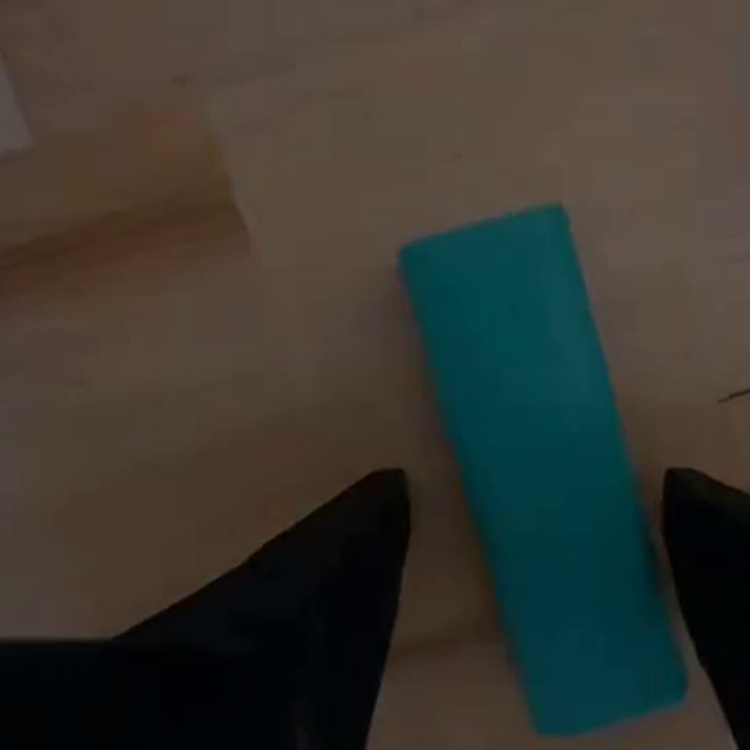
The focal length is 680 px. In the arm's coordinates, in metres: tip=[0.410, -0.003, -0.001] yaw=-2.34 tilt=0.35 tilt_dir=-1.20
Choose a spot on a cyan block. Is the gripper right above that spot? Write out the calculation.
Cyan block: at (538, 459)
Going straight down, the gripper lands at: (529, 498)
Gap right in the image ≈ -0.003 m
Gap up in the image ≈ 0.009 m
Image right, in the arm's axes = (cos(yaw), sin(yaw)) = (cos(-2.34), sin(-2.34)) = (-0.696, -0.718)
Image up, in the arm's axes = (-sin(yaw), cos(yaw)) = (0.718, -0.696)
Move = gap right × image right + gap up × image up = -0.003 × (-0.696, -0.718) + 0.009 × (0.718, -0.696) = (0.009, -0.004) m
New position = tip + move = (0.410, -0.003) + (0.009, -0.004) = (0.419, -0.007) m
Distance to move = √(0.009² + (-0.004)²) = 0.010 m
Lined up (within 0.02 m)? 0.010 < 0.02, so yes
